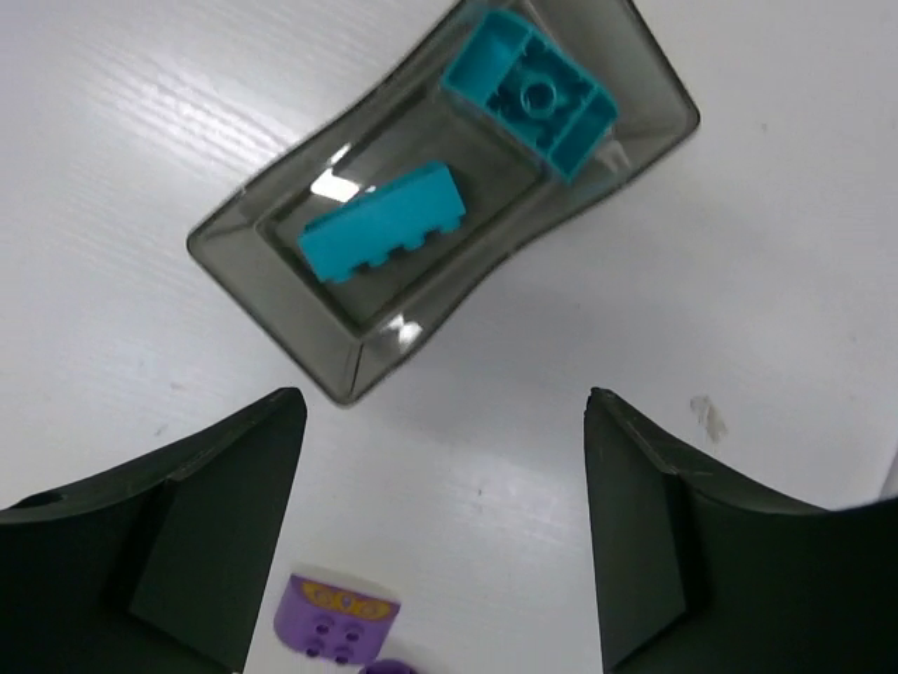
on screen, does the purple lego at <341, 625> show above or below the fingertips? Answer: below
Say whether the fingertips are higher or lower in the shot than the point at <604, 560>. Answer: higher
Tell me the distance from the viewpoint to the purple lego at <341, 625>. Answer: ~284 millimetres
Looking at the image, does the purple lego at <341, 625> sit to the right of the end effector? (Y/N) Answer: N
